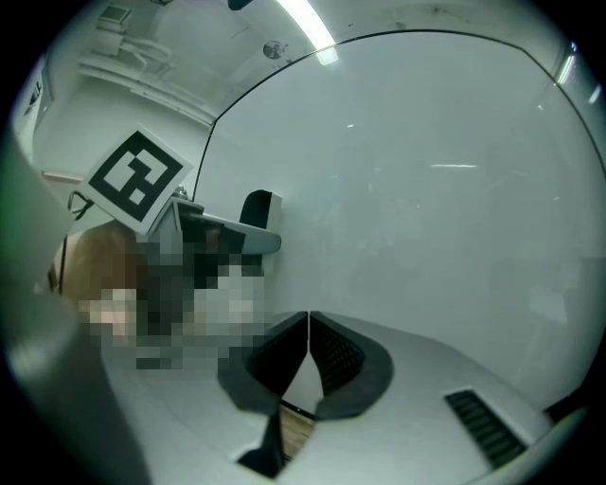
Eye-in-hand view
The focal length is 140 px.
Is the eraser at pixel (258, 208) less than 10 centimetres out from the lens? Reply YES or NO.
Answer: NO
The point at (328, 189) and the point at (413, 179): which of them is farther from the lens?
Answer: the point at (328, 189)
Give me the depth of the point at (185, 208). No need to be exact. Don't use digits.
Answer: nine centimetres
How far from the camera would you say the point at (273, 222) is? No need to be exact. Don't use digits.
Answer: eighteen centimetres
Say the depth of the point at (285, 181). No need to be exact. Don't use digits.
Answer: twenty-one centimetres
